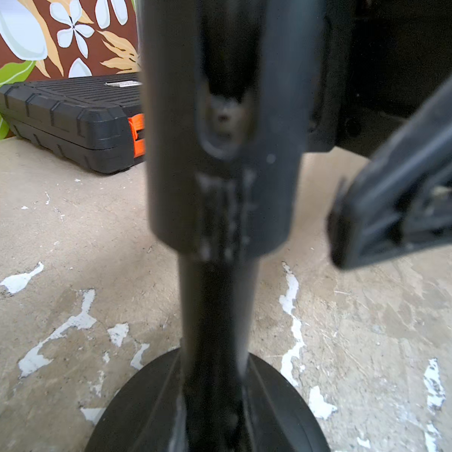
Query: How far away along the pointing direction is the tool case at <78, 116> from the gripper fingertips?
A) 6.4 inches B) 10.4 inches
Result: B
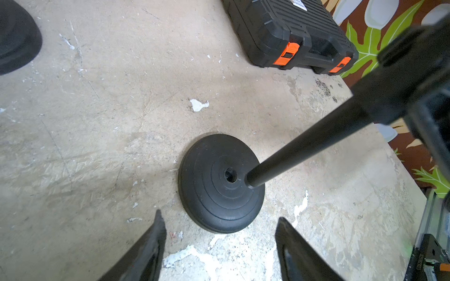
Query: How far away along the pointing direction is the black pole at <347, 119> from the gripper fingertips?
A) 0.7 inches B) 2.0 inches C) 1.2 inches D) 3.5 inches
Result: A
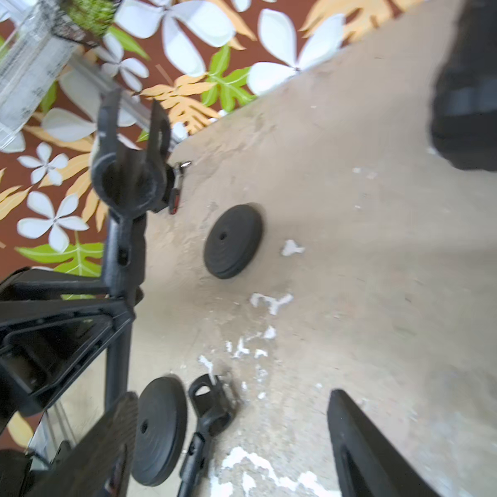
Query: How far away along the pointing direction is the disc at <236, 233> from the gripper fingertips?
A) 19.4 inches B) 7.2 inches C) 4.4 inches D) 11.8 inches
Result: D
